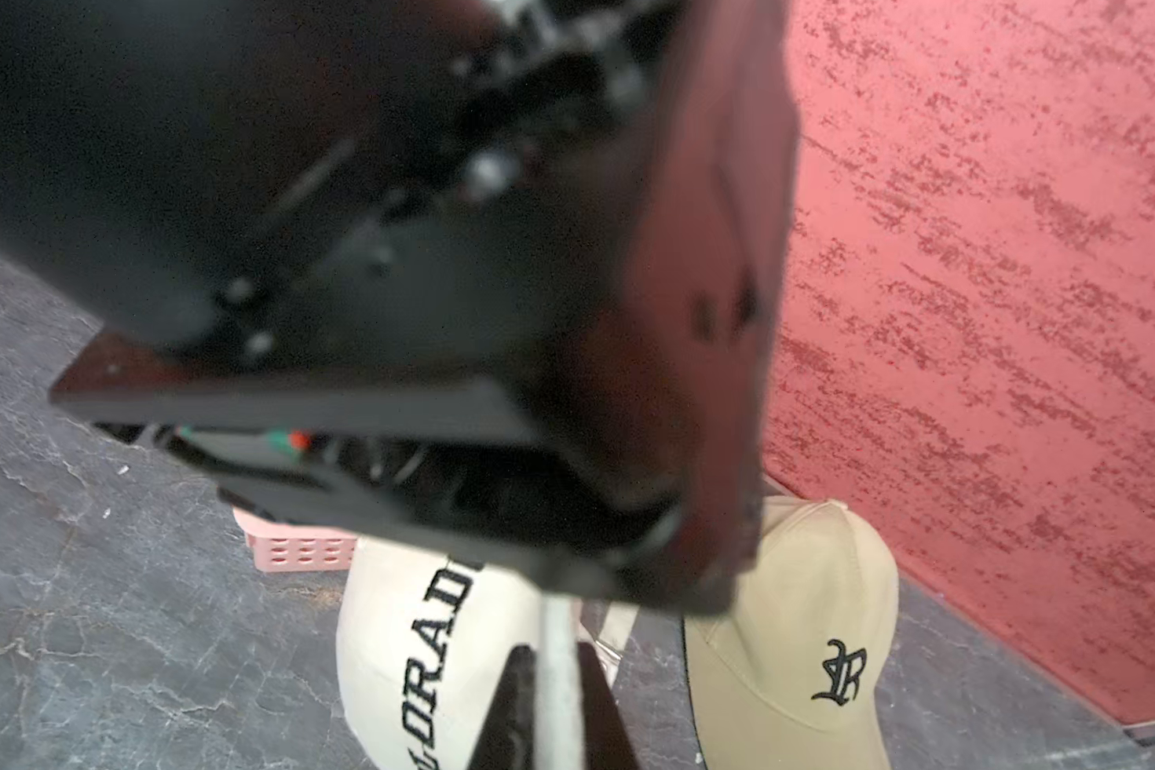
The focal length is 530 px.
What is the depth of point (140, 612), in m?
0.302
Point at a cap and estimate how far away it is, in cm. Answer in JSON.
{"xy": [787, 660], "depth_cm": 37.6}
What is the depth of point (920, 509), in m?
0.550
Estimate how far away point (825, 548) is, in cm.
39.3
